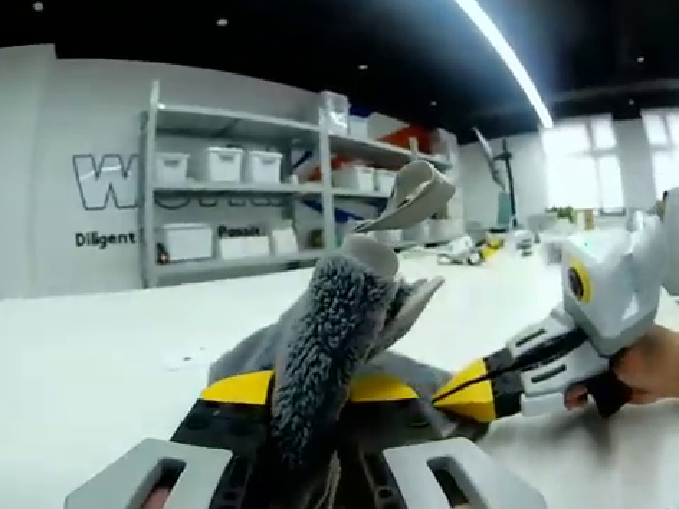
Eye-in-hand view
the surface at <556, 243> camera depth (centimetres): 89
the surface at <105, 163> distance from viewpoint (centimetres): 186
closest to lens, the surface at <399, 61> or the surface at <259, 121>: surface at <259, 121>
